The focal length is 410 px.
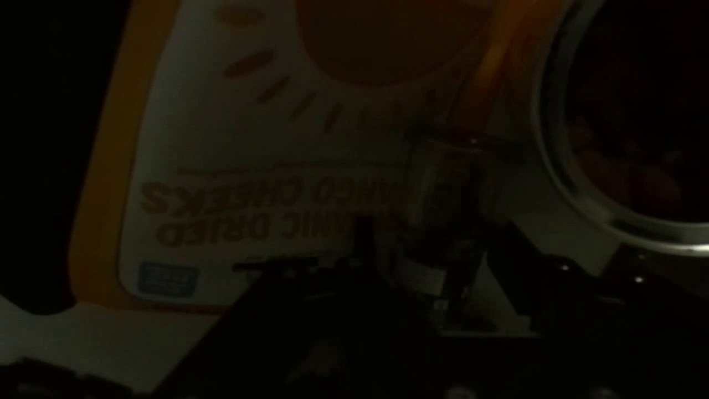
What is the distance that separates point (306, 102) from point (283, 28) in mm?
22

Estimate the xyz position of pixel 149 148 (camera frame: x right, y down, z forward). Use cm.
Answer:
(-5.8, -1.5, 11.4)

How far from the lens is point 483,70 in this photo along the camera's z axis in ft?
0.439

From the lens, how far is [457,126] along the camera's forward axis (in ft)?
0.461

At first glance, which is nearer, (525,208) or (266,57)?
(266,57)

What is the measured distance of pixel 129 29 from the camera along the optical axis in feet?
0.329

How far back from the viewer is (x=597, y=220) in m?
0.115

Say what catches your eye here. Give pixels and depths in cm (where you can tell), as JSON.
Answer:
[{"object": "pale label", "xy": [424, 279]}, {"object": "orange-edged dried mango bag", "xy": [266, 139], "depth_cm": 12.5}]

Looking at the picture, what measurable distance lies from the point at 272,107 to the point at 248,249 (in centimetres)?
5.2

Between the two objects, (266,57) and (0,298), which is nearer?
(266,57)

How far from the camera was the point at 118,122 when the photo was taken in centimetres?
11.0

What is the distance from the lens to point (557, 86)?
10.5 centimetres

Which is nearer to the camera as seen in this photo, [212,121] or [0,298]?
[212,121]

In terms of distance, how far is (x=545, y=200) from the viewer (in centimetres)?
16.6

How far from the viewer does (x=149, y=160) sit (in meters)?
0.116

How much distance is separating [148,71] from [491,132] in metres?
0.107

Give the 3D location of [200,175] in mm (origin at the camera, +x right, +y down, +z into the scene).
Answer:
(-46, -8, 121)

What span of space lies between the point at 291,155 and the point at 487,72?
7.0cm
